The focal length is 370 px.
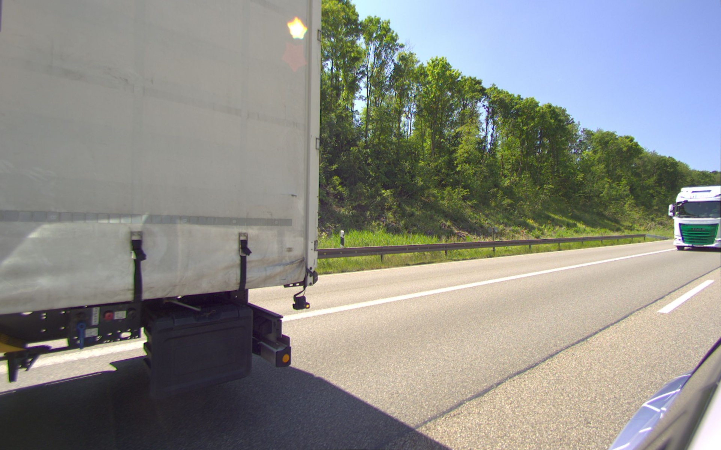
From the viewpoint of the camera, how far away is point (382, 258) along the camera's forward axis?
543 inches

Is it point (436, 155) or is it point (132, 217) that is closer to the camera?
point (132, 217)

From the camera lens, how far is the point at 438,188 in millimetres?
58446

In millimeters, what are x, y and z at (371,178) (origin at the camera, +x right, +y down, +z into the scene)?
(1830, -4766, 43802)

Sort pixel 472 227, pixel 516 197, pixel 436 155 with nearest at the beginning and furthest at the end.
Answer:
pixel 472 227, pixel 436 155, pixel 516 197

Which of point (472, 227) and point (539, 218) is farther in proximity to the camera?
point (539, 218)

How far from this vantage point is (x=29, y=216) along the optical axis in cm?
181

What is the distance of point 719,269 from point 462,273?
29.2ft

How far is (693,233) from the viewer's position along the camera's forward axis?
22.7m

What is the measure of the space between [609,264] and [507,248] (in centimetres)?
678

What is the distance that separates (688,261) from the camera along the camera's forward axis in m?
14.9

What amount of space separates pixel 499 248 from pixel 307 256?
40.3 feet

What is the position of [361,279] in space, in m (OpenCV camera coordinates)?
(0.16, 1.53, 10.13)

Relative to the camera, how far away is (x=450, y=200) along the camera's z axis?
165 ft

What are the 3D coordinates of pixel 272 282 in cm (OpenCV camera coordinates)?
(-214, 153, 965)

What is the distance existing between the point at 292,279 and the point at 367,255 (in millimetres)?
4477

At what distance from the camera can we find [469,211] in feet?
172

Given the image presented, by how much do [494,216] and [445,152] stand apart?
51.8 ft

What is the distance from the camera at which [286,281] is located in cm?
975

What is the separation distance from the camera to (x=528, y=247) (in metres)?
21.2

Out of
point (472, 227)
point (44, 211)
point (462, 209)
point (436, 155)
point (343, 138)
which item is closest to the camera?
point (44, 211)

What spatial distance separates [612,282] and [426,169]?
157 feet
